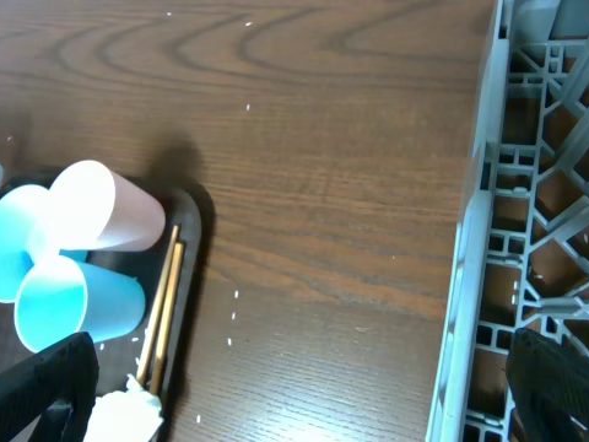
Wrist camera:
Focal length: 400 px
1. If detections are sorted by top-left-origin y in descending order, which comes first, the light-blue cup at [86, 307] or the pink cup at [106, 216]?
the light-blue cup
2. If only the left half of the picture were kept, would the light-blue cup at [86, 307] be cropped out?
no
